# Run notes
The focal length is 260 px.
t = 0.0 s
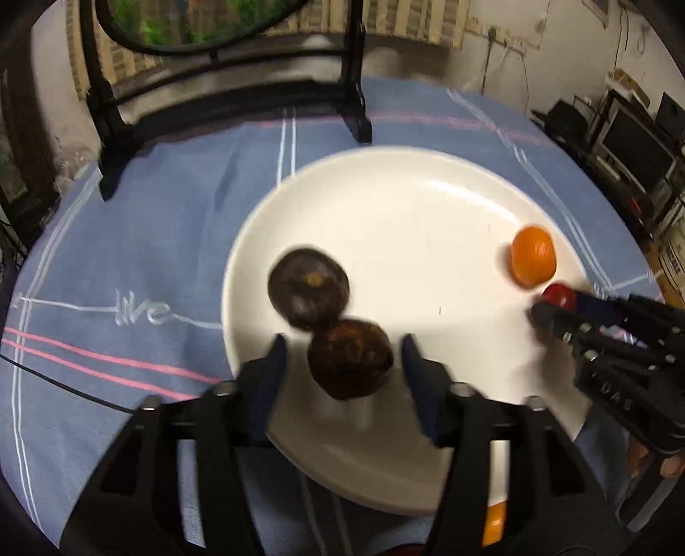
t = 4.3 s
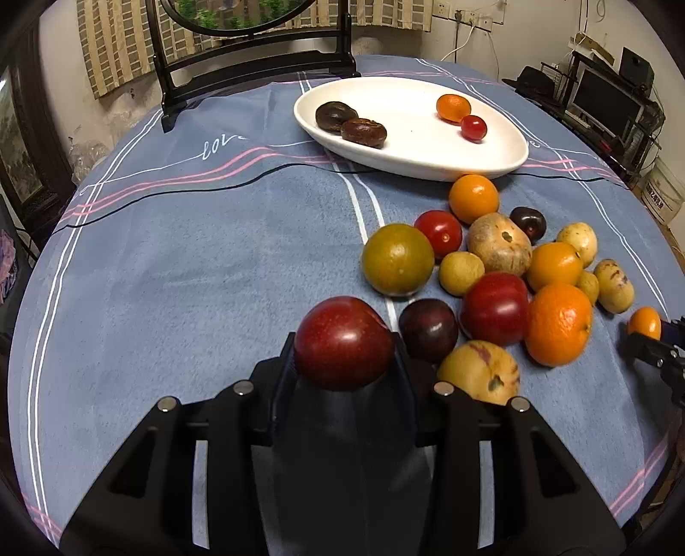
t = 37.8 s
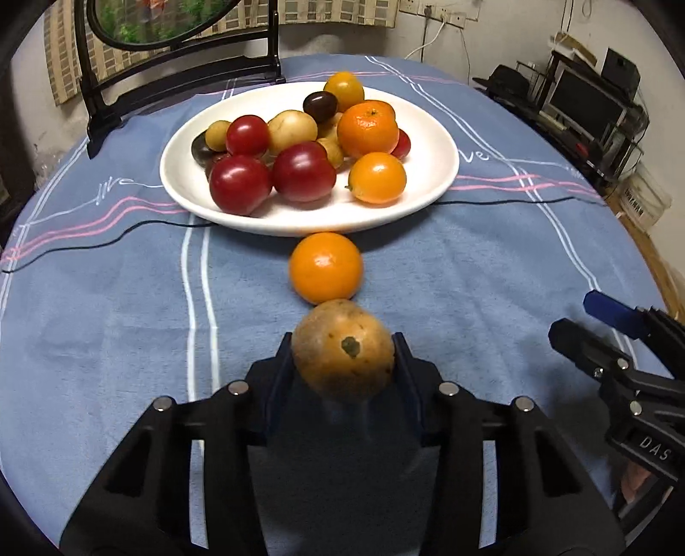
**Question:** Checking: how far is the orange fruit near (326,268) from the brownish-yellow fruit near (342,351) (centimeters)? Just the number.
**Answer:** 4.0

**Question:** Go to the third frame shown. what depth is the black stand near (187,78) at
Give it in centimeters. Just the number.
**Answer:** 29.4

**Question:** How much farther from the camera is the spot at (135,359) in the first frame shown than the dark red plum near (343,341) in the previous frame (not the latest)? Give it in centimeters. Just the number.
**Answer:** 3.0

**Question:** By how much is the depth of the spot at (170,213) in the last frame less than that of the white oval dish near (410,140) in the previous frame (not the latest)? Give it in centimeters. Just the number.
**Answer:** 7.3

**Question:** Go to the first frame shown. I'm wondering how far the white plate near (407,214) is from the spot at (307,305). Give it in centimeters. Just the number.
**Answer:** 11.4

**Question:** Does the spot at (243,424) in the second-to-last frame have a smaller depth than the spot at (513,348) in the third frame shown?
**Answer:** Yes

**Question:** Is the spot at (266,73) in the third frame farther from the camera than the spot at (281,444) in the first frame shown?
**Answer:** Yes

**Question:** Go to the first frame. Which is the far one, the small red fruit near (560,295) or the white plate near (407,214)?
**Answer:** white plate

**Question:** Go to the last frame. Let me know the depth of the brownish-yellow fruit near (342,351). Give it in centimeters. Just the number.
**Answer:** 9.9

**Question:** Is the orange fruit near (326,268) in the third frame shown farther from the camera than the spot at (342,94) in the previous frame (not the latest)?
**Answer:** No

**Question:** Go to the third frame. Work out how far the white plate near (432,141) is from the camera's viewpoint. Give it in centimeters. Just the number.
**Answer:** 21.6

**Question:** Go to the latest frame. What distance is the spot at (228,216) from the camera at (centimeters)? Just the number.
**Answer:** 12.8

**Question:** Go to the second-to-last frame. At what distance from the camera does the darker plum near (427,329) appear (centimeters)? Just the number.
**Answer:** 11.1

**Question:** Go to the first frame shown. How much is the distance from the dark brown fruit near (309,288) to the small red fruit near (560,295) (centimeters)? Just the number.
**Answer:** 16.1

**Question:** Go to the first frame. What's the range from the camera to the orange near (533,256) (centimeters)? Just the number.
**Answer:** 14.6

